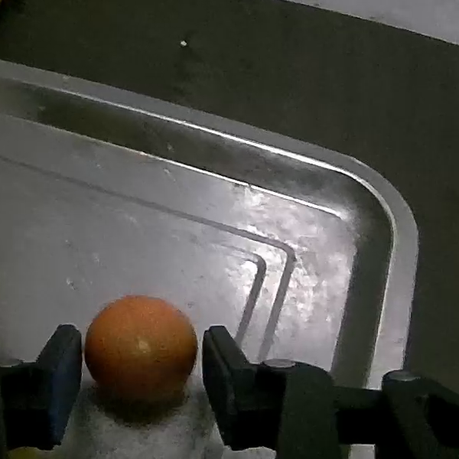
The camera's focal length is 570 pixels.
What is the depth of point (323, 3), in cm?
31.3
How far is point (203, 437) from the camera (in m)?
0.166
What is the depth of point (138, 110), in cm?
23.7
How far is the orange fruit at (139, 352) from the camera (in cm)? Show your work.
True size ~ 2.9 cm
Edge pixels: (131, 402), (149, 297)
Apparent size = sqrt((149 - 131)**2 + (402 - 297)**2) = 107 px
Depth = focal length * true size / apparent size = 570 * 2.9 / 107 = 15.4 cm
